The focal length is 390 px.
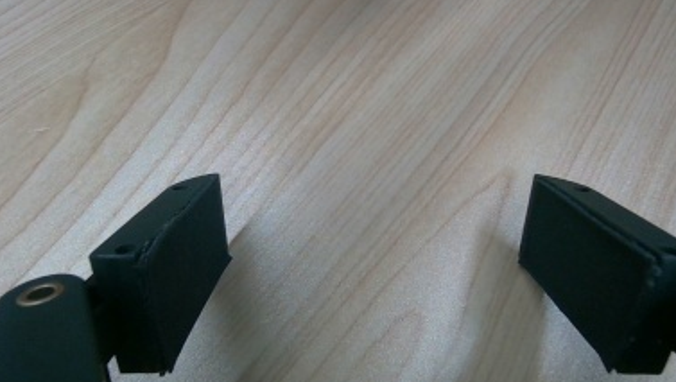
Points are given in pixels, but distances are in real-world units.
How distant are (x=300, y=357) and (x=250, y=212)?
0.136 ft

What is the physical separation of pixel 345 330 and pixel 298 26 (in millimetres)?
108

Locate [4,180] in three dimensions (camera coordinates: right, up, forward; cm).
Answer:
(-9.9, 0.3, 11.6)

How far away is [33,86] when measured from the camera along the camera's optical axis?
0.433ft

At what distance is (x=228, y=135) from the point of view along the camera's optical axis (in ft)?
0.402

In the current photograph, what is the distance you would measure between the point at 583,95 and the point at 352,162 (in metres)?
0.083

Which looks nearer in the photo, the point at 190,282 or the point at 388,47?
the point at 190,282

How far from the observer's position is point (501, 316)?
0.098m

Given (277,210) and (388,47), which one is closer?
(277,210)

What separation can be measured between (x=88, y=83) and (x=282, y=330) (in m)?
0.106

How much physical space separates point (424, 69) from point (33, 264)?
5.16 inches

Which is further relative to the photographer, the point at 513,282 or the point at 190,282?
the point at 513,282

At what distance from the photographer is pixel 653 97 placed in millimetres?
129

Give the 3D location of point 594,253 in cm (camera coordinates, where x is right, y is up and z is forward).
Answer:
(4.6, -1.1, 6.8)

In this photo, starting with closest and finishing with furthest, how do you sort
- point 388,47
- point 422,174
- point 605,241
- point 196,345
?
point 605,241
point 196,345
point 422,174
point 388,47

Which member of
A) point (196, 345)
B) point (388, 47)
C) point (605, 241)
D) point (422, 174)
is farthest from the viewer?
point (388, 47)

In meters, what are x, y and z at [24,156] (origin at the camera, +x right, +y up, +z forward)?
(-0.096, 0.010, 0.120)

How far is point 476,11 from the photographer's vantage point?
14.8 cm

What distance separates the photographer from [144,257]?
2.42 inches

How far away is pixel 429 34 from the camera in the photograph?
14.2 centimetres

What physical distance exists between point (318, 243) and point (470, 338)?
46mm

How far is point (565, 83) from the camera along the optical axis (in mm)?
132

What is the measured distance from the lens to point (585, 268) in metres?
0.070
